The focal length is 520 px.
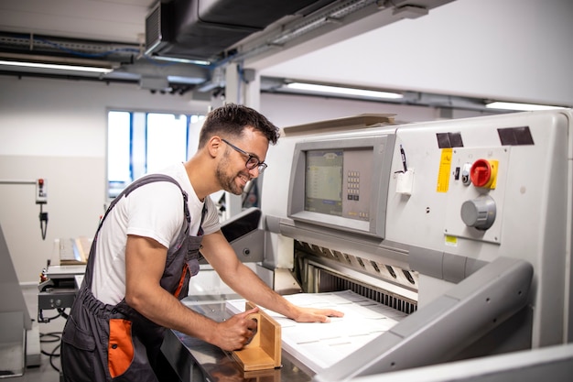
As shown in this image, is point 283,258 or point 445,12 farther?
point 445,12

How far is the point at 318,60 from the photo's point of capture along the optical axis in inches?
207

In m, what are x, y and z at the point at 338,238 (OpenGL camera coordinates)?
(0.17, -0.16, -1.74)

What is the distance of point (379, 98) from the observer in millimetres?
8281

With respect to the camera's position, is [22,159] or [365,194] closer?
[365,194]

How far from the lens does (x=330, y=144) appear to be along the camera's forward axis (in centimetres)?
180

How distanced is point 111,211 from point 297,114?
7.01 metres

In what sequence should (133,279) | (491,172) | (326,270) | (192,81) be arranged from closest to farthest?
1. (491,172)
2. (133,279)
3. (326,270)
4. (192,81)

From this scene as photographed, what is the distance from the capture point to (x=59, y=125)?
23.8ft

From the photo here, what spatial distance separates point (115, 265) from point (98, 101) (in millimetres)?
6342

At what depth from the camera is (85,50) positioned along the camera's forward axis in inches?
216

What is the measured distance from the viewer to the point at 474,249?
123cm

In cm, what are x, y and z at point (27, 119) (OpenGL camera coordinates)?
(-350, 97, -708)

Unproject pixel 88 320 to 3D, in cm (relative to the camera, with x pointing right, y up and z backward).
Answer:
(-63, -41, -167)

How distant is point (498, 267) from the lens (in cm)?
112

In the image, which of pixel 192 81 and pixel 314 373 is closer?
pixel 314 373

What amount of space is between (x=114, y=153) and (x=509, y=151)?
7.20 m

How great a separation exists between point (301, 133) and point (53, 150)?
6050mm

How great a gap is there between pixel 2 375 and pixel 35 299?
2.61 meters

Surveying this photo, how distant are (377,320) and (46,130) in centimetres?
668

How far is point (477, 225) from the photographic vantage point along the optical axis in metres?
1.19

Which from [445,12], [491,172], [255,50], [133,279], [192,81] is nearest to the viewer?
[491,172]

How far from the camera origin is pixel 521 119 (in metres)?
1.16
